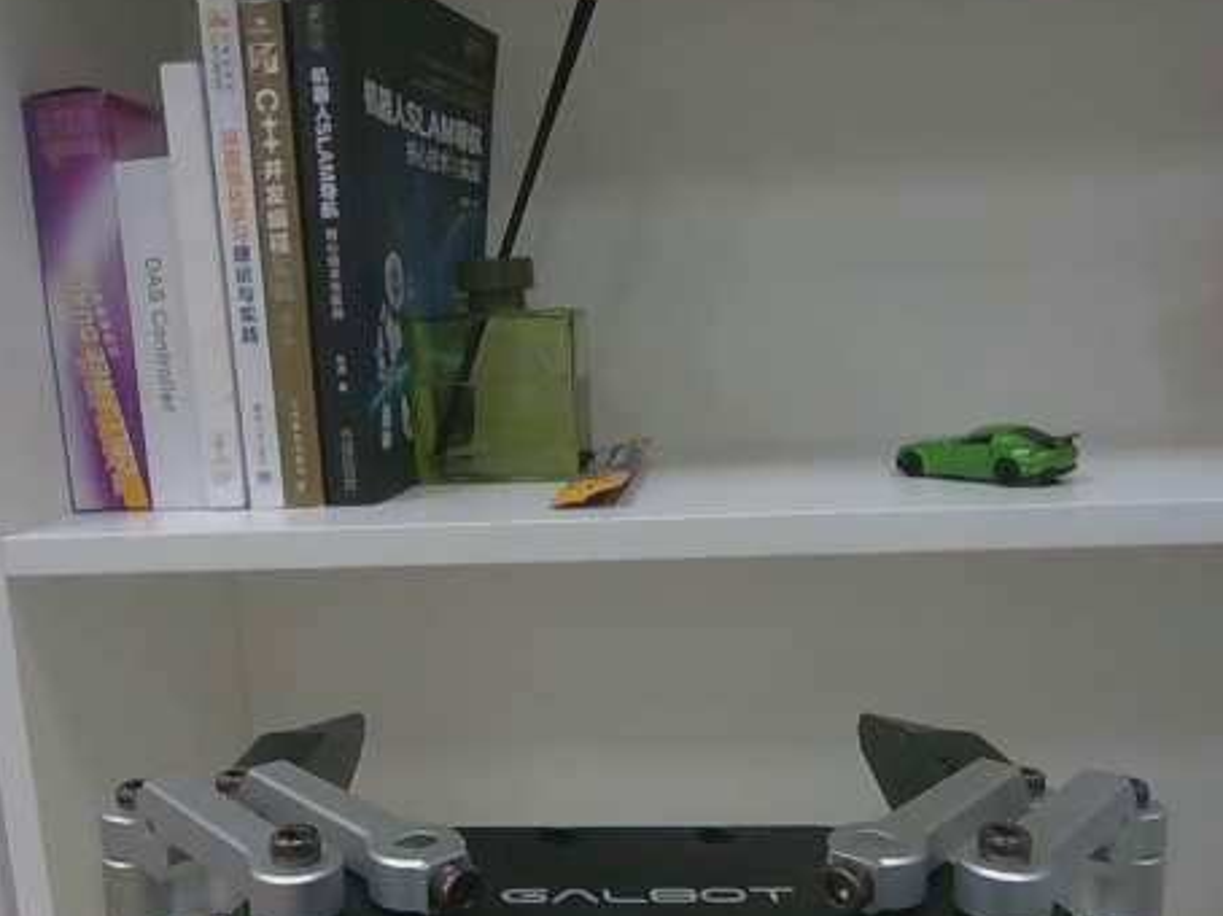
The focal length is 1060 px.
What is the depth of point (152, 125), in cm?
53.7
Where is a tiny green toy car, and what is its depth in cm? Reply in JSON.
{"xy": [1006, 451], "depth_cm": 46.1}
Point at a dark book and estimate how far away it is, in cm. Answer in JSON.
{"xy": [397, 71], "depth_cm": 53.1}
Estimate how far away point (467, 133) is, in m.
0.620
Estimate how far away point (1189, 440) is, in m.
0.587
